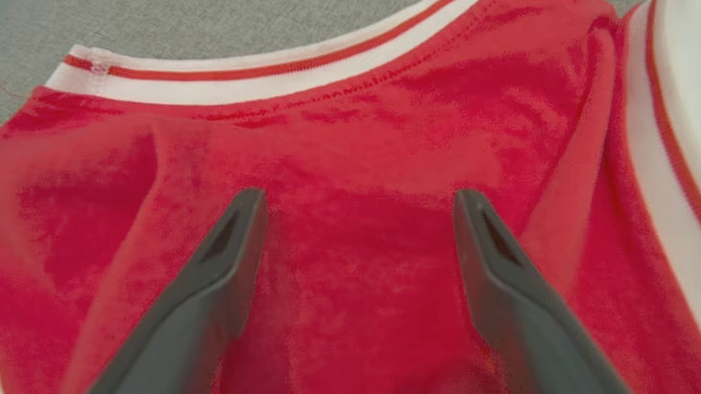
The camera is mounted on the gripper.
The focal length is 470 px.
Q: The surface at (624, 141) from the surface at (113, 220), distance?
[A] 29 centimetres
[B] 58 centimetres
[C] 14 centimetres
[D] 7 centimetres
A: [C] 14 centimetres
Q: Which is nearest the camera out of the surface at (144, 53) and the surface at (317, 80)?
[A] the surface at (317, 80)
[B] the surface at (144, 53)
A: [A] the surface at (317, 80)
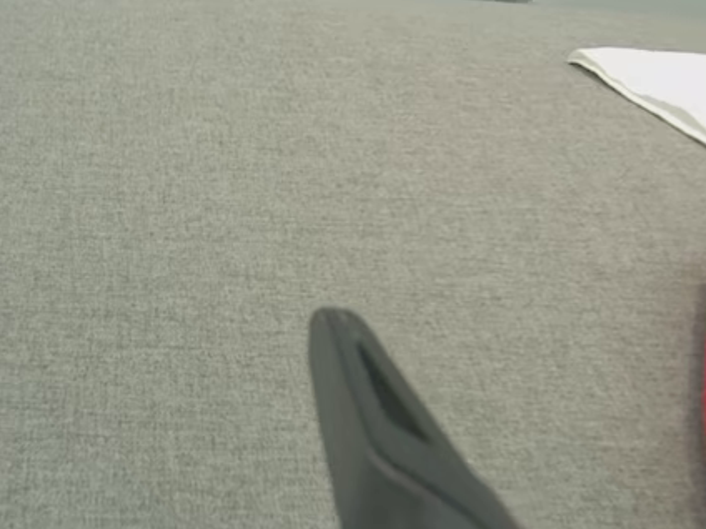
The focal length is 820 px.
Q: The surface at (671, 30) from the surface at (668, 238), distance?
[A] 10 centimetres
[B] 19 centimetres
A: [B] 19 centimetres
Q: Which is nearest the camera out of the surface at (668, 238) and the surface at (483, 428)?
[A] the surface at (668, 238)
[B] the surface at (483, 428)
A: [B] the surface at (483, 428)
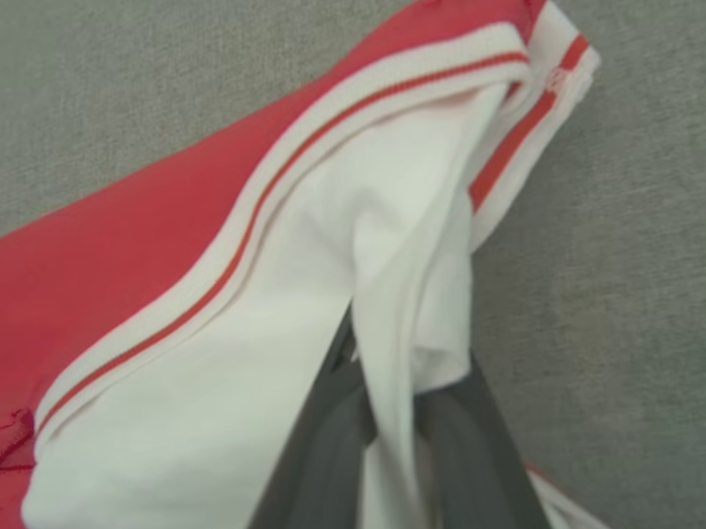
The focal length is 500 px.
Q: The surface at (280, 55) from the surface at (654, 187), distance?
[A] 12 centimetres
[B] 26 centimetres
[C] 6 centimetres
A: [A] 12 centimetres
